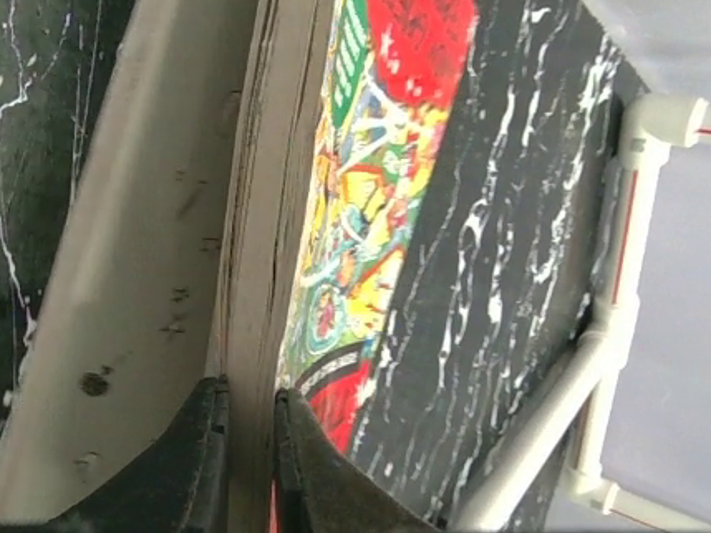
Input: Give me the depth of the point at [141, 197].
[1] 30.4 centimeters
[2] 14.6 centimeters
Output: [2]
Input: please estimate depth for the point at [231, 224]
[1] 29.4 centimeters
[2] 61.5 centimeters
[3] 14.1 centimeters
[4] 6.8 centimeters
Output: [3]
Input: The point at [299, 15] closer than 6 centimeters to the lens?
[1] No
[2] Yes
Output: [1]
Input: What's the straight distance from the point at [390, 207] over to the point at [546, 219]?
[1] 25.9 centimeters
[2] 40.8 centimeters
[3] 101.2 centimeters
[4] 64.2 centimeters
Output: [1]
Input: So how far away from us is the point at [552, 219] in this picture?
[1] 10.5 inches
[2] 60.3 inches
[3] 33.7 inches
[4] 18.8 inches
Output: [4]
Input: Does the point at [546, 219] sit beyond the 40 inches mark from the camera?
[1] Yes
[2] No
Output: [2]
